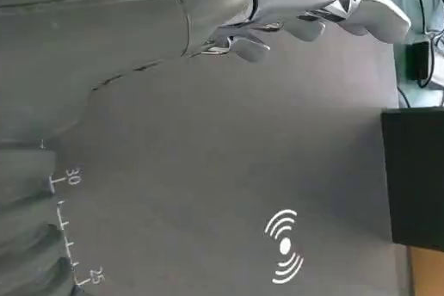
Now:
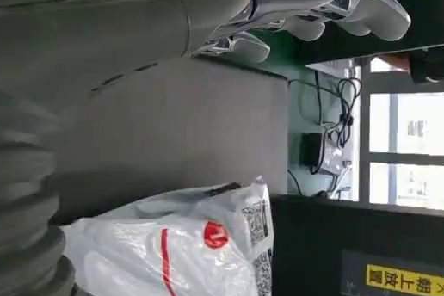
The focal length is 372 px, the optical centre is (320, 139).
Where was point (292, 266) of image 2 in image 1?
[414, 182]
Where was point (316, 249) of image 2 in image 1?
[441, 162]
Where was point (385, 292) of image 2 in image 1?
out of view
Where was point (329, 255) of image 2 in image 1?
out of view
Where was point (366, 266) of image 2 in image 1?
out of view
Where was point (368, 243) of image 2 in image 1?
out of view
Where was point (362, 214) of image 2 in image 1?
out of view
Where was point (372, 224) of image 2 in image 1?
out of view
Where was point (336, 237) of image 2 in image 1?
out of view
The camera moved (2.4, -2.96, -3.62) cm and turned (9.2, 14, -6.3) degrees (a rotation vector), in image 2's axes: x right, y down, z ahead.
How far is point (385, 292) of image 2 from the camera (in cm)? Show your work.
Match in image 1: out of view, so can't triangulate
Depth by eye ≈ 34.0 cm
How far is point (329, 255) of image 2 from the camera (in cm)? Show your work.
Match in image 1: out of view, so can't triangulate
Depth by eye ≈ 36.2 cm
